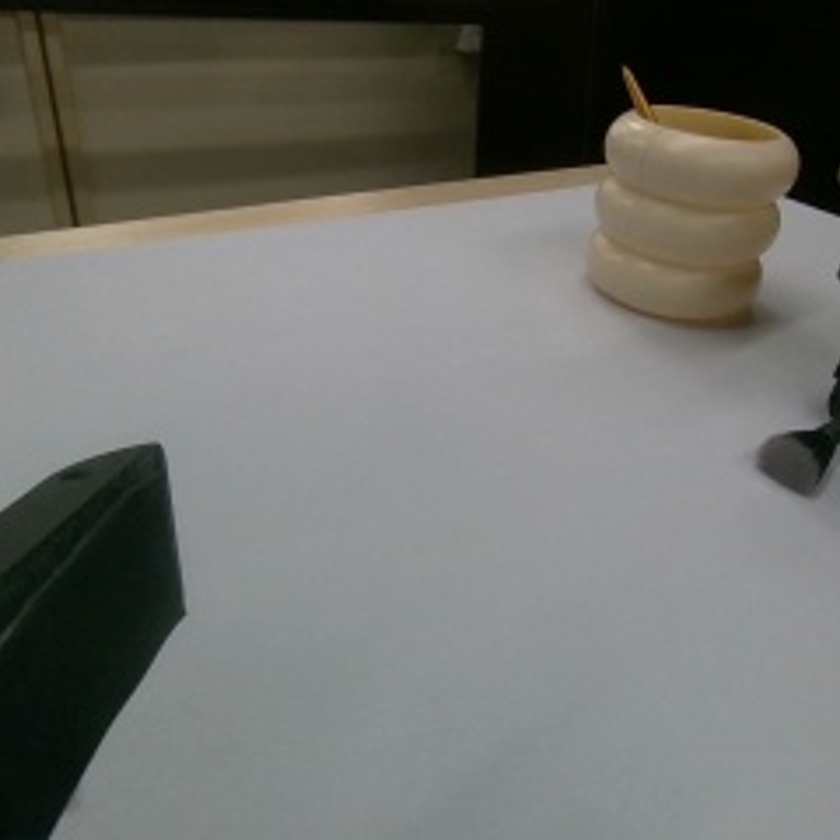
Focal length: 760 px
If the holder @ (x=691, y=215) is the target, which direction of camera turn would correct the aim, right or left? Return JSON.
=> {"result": "right"}
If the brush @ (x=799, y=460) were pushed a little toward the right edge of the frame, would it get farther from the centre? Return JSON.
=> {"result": "yes"}
